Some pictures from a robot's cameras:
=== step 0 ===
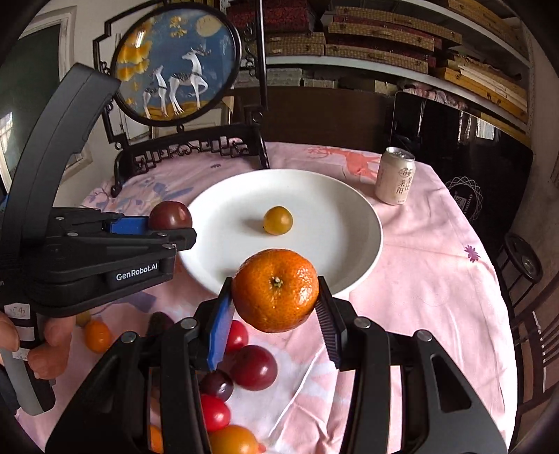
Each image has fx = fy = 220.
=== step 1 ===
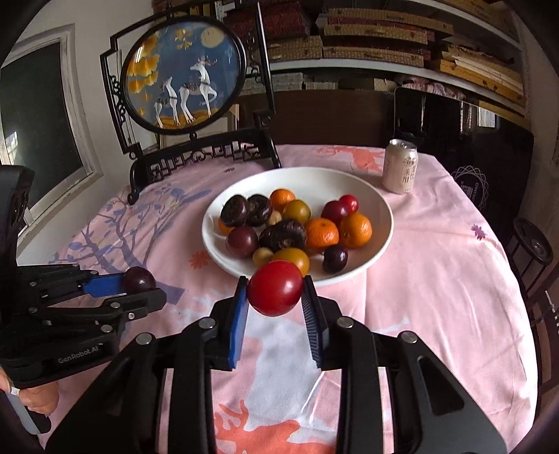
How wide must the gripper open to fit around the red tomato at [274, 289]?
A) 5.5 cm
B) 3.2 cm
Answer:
B
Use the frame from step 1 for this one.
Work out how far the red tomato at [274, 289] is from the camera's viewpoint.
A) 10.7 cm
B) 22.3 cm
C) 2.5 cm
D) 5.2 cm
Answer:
A
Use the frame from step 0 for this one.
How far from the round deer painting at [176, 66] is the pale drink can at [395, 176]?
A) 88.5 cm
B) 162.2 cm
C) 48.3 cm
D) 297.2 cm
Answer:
C
